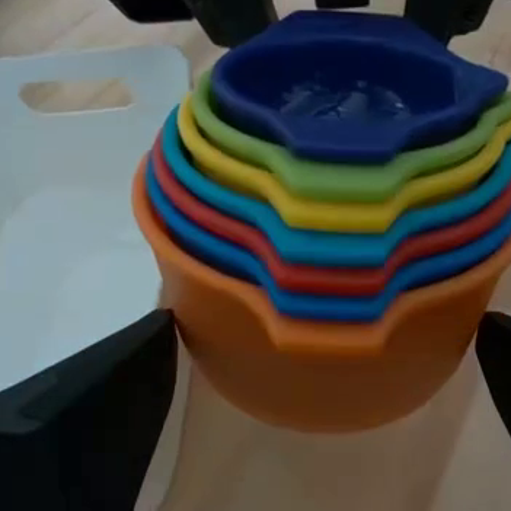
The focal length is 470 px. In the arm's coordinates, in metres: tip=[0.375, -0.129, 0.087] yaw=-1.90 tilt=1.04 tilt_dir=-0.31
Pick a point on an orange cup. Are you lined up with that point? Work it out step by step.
Orange cup: pixel (322, 377)
Going straight down, the gripper lands at: (338, 336)
Error right in the image ≈ -0.005 m
Error up in the image ≈ -0.020 m
Image right, in the arm's axes = (cos(yaw), sin(yaw)) = (cos(-1.90), sin(-1.90)) = (-0.323, -0.946)
Image up, in the arm's axes = (-sin(yaw), cos(yaw)) = (0.946, -0.323)
Move = error right · image right + error up · image up = -0.005 · (-0.323, -0.946) + (-0.020) · (0.946, -0.323) = (-0.017, 0.011) m
Target = tip + move = (0.375, -0.129) + (-0.017, 0.011) = (0.358, -0.118) m
Distance to move = √((-0.017)² + 0.011²) = 0.02025 m
Lined up (within 0.02 m)? 0.02025 ≥ 0.02, so no
